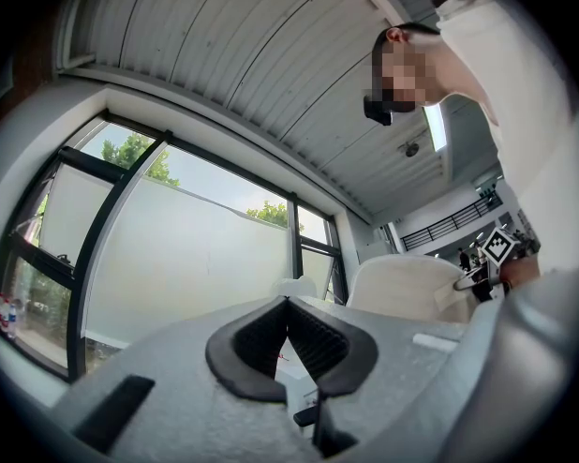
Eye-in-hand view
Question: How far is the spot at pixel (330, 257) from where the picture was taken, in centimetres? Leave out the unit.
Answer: 205.8

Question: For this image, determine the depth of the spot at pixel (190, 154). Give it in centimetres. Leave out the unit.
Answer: 115.6

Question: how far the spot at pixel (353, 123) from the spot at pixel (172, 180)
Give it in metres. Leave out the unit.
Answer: 1.959

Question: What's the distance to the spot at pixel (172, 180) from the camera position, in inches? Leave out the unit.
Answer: 38.6

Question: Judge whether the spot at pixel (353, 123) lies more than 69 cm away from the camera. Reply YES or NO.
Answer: YES.

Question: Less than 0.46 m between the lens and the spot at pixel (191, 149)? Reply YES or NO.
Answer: NO.

